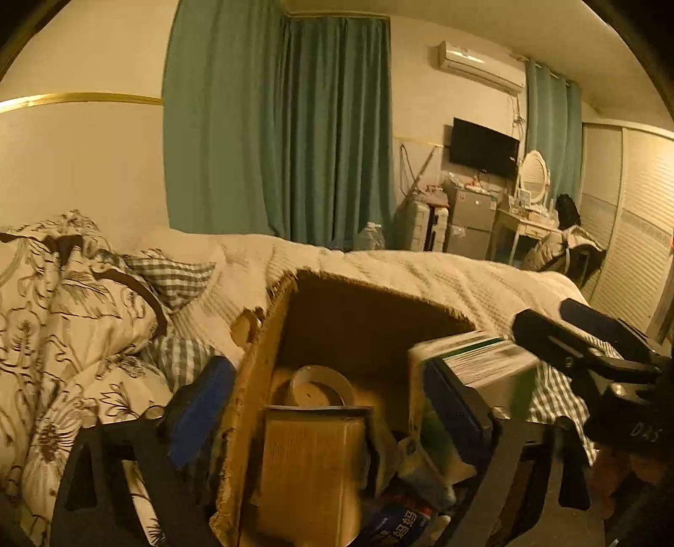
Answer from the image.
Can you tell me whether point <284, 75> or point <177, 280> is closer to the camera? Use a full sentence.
Comparing point <284, 75> and point <177, 280>, the smaller distance from the camera belongs to point <177, 280>.
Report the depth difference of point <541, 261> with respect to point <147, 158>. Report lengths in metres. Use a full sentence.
With point <147, 158> set to zero depth, point <541, 261> sits at 0.765 metres.
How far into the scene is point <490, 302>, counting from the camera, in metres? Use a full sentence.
The distance between the lens and point <490, 302> is 0.462 metres.
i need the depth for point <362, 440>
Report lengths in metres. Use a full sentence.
Point <362, 440> lies at roughly 0.183 metres from the camera.
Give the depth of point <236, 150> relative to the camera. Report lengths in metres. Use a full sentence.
Judging by eye, point <236, 150> is 1.210 metres from the camera.
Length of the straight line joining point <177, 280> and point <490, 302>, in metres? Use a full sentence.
The real-world distance between point <177, 280> and point <490, 302> is approximately 0.600 metres.
